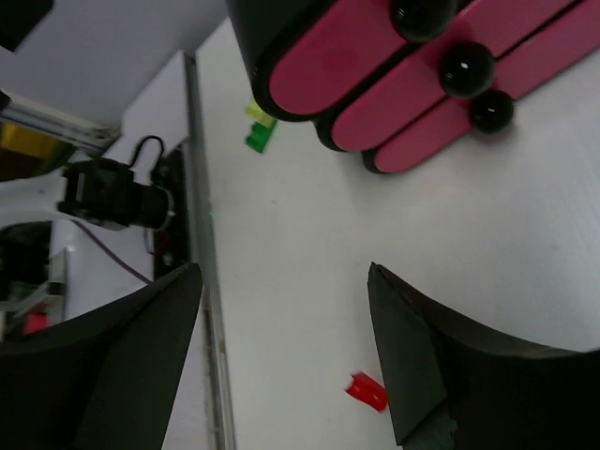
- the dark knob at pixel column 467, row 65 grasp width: 29 millimetres
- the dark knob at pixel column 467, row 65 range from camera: 203 millimetres
